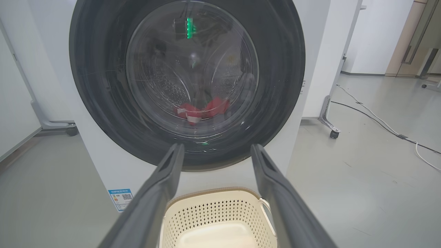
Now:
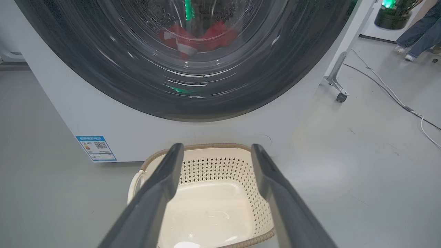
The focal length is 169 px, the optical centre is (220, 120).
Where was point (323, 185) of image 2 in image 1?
[325, 221]
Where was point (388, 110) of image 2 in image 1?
[382, 141]
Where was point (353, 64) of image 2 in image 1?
[343, 101]
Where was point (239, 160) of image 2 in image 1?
[243, 201]
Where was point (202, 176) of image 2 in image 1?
[212, 219]
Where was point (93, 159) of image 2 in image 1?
[119, 209]
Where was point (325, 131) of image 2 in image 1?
[322, 168]
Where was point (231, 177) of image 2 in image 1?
[237, 218]
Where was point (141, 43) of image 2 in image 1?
[162, 118]
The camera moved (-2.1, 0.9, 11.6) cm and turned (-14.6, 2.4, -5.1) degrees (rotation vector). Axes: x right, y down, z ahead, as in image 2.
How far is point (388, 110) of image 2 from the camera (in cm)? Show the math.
Match in image 1: (382, 141)
Lens distortion: too large to triangulate
Depth by eye ≈ 94.2 cm
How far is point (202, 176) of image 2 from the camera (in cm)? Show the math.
Match in image 1: (212, 219)
Lens distortion: small
Without the rotation = (212, 219) rotated by (14.6, -2.4, 5.1) degrees = (200, 167)
Shift in y = 167 - 176 = -9 px, too small to triangulate
Depth by eye ≈ 44.4 cm
